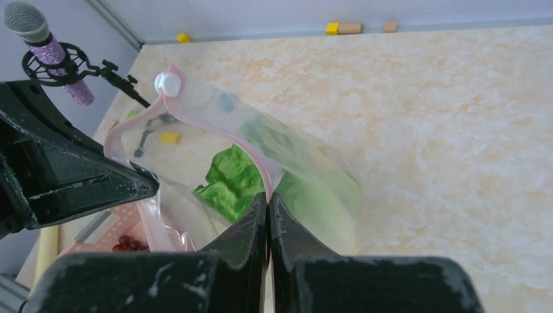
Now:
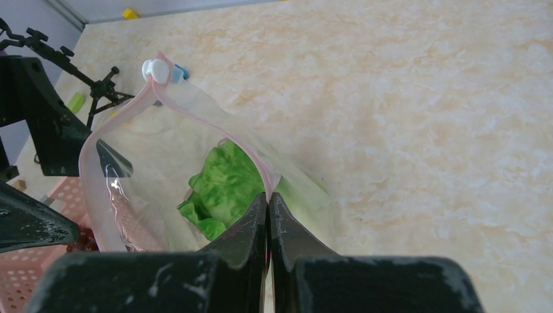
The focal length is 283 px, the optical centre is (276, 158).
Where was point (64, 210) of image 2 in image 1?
[118, 222]
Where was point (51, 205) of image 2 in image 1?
[108, 217]
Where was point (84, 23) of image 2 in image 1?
[141, 43]
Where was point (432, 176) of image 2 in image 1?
[473, 228]
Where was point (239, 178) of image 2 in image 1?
hidden
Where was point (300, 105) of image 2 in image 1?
[343, 143]
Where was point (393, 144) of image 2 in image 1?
[434, 191]
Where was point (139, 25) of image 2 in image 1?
[191, 49]
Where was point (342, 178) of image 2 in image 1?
[380, 220]
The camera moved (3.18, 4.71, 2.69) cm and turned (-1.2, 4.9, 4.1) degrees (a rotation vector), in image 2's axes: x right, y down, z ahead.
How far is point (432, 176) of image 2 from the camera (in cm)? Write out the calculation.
In image 1: (473, 228)
Lens distortion: small
Corrected for the turn = (473, 228) rotated by (1.2, -4.9, -4.1) degrees = (442, 206)
Disparity in y = 206 - 176 = 30 px
Pixels from centre = 206 - 158 = 48 px
Depth = (focal length * move down - pixels from centre * move ahead) / disparity = (283 * 4.71 - 48 * 2.69) / 30 = (1332.93 - 129.12) / 30 = 1203.81 / 30 = 40.1 cm
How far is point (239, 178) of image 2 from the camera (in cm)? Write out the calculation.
In image 1: hidden, so can't triangulate
Depth ~ 26.5 cm
